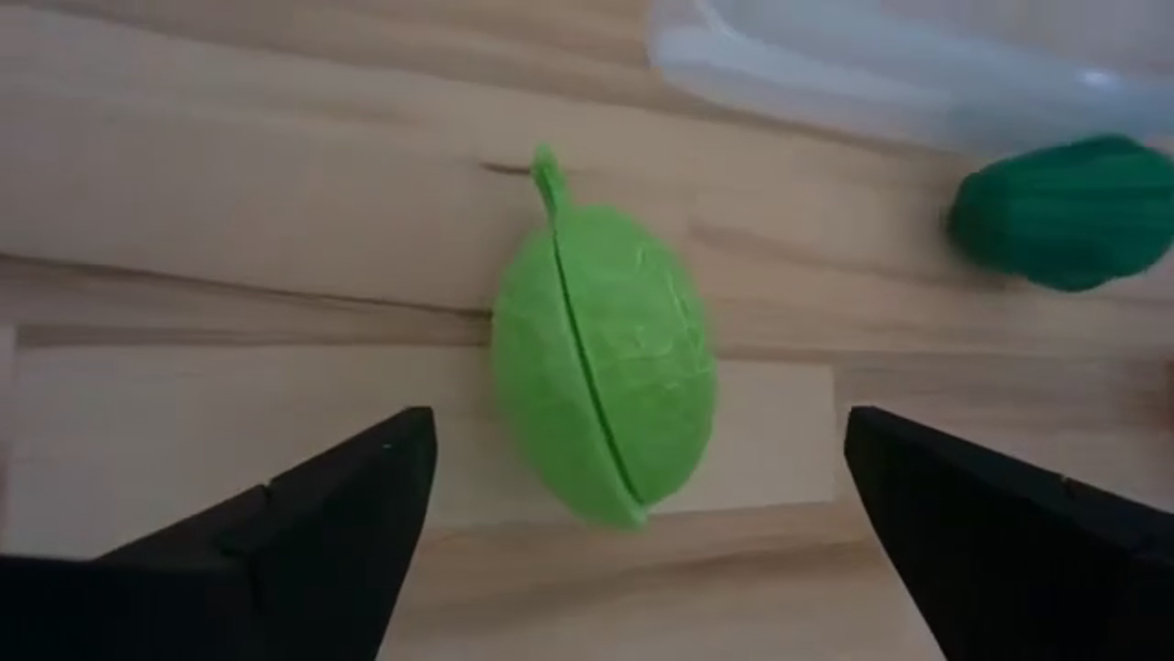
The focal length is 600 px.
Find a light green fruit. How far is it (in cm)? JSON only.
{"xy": [606, 373], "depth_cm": 11.3}
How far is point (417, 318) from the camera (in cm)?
14.7
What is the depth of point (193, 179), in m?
0.13
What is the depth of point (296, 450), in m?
0.14
